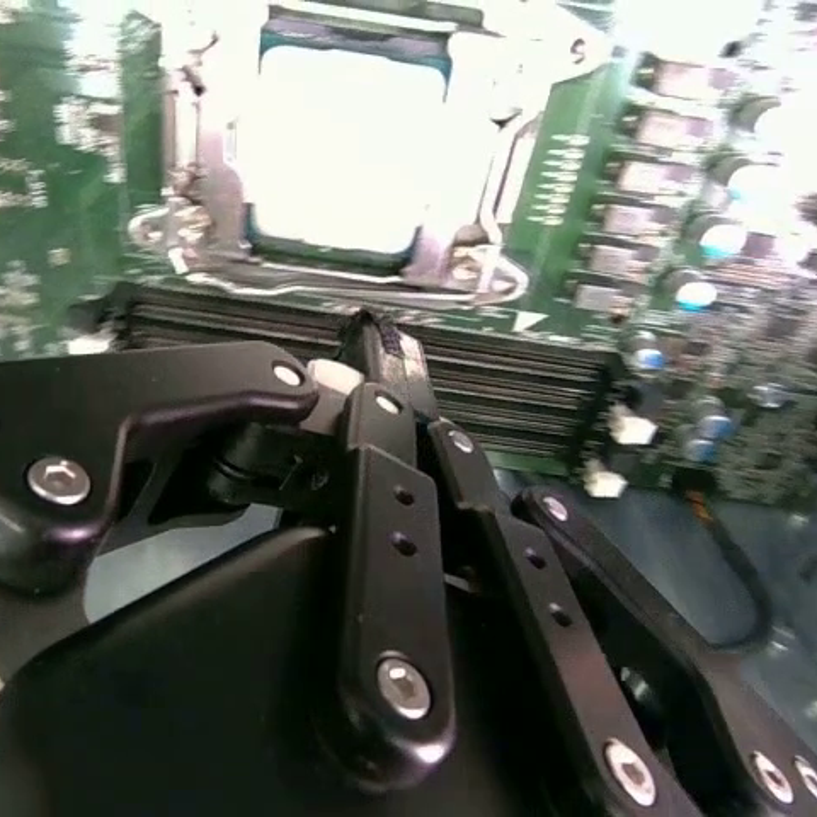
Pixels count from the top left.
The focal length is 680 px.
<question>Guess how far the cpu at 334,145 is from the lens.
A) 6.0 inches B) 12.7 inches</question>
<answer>A</answer>
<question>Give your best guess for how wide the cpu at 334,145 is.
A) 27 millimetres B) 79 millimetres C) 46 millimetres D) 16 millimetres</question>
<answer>C</answer>
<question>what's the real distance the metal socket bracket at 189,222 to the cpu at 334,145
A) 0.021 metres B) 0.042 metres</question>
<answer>B</answer>
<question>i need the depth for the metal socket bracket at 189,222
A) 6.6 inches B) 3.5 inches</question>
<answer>A</answer>
